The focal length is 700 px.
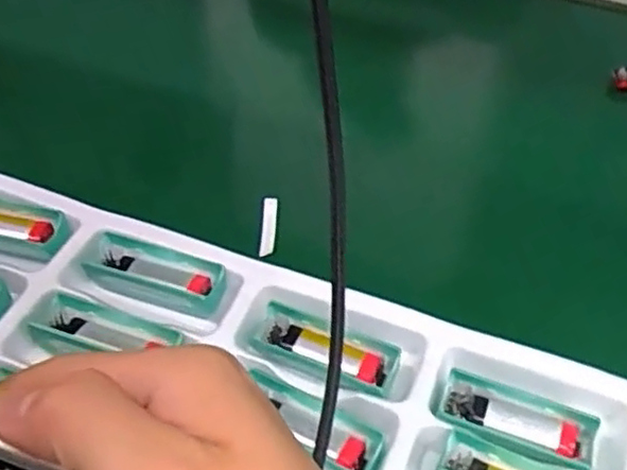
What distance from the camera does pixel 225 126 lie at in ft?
2.15

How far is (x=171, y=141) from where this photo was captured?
0.67 meters

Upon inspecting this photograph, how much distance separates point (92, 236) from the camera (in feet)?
1.43

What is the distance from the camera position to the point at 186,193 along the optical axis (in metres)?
0.72

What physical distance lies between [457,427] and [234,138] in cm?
39.7

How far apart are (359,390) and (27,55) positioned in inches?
16.09

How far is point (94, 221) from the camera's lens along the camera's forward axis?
17.46 inches

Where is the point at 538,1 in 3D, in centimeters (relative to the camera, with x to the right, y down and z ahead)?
(23.2, -24.0, 70.5)

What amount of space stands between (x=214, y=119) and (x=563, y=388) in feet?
1.32

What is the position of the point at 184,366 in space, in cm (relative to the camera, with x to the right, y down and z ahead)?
(-3.3, 3.4, 18.7)

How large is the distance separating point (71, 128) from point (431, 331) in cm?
42.1

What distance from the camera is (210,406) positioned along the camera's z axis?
0.581 ft

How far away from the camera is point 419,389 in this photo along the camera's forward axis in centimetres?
36.6

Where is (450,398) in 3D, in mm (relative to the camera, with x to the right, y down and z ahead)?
(74, 87, 371)

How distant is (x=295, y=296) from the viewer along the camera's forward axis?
405 mm

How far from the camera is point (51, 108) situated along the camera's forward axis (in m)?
0.64

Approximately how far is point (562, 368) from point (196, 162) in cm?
42.7
